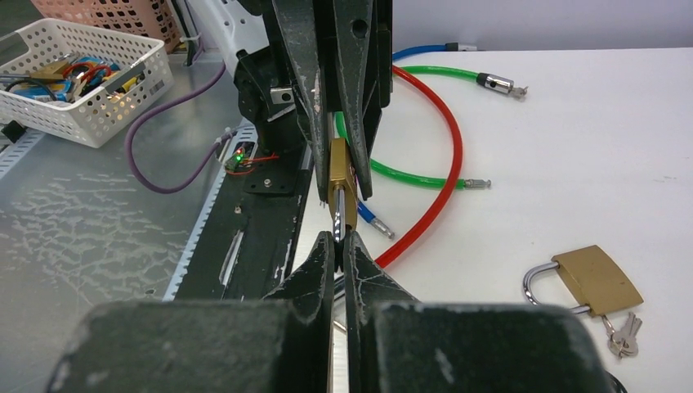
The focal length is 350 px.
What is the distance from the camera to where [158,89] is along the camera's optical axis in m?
0.625

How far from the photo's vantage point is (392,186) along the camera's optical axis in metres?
0.465

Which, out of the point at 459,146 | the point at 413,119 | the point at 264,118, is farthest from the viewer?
the point at 413,119

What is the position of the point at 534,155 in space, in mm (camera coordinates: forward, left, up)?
(484, -262, 59)

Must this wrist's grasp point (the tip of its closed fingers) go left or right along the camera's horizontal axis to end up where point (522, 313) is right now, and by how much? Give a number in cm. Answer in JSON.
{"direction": "right", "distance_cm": 1.9}

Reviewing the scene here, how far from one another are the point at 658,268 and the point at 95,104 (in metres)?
0.744

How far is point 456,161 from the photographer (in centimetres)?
45.9

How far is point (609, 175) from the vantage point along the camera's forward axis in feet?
1.478

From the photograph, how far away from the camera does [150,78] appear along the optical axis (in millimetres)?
599

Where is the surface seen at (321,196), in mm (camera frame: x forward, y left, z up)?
(177, 12, 0)

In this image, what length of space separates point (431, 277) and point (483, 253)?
6.6 cm

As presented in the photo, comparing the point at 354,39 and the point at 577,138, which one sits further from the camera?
the point at 577,138

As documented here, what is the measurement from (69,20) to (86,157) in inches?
13.73

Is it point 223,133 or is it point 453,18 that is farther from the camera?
point 453,18

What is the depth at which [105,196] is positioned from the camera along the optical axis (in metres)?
0.485

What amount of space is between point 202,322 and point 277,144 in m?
0.470

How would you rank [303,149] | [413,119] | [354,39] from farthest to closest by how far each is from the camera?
[413,119]
[303,149]
[354,39]

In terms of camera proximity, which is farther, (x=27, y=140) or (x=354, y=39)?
(x=27, y=140)

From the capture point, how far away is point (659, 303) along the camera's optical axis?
0.342m

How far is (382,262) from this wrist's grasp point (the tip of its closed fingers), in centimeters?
23.4

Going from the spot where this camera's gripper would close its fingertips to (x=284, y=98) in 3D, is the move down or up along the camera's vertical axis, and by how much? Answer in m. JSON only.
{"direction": "up", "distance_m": 0.133}

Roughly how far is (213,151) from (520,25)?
0.602 m

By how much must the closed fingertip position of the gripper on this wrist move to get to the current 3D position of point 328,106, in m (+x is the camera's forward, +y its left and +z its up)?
(0.031, 0.007, 0.064)

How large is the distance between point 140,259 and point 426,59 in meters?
0.572

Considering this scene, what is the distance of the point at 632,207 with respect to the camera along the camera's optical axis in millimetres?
417

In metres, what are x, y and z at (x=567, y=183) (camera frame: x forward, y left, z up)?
(0.447, -0.284, 0.018)

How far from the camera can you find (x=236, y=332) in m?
0.033
